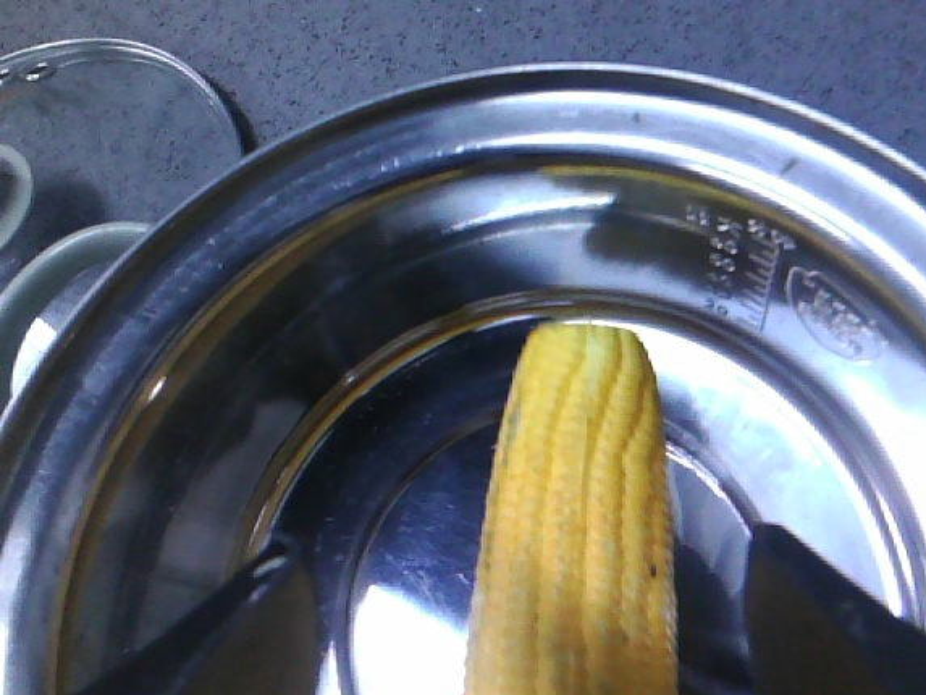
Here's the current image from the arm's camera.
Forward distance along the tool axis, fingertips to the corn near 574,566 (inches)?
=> About 1.9 in.
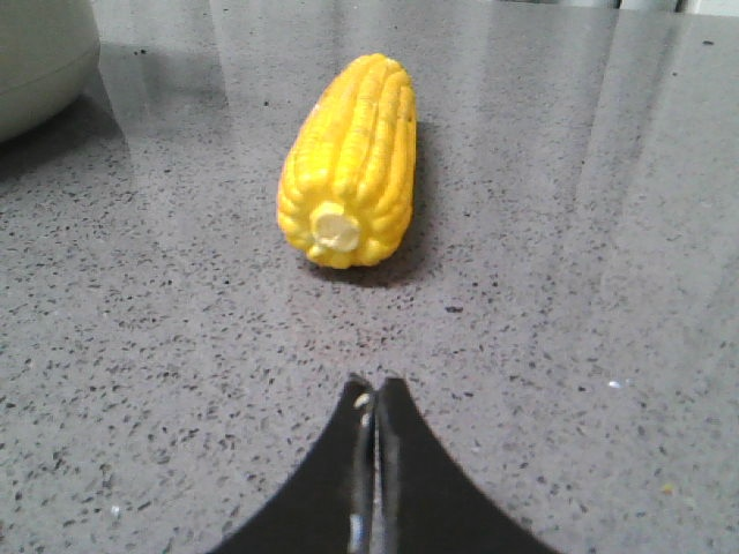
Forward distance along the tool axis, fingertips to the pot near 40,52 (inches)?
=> About 7.9 in.
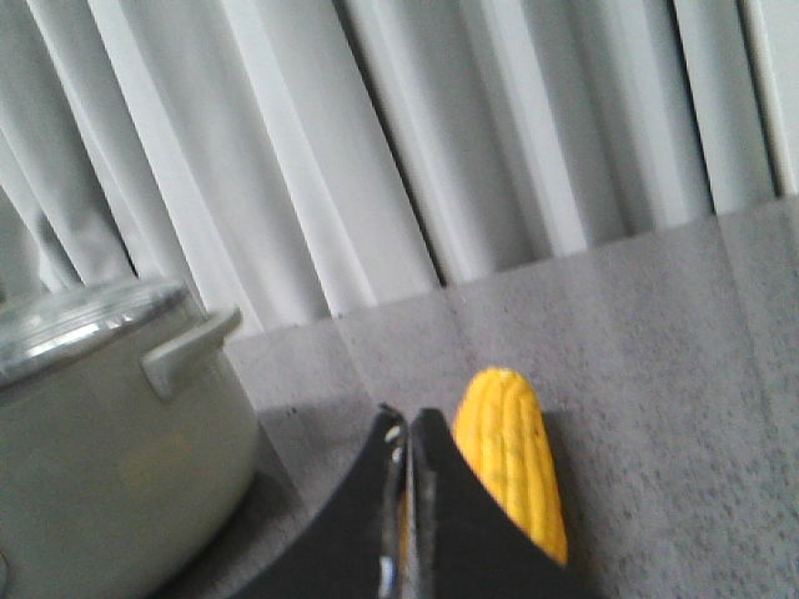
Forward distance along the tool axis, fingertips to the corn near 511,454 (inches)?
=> About 4.8 in.
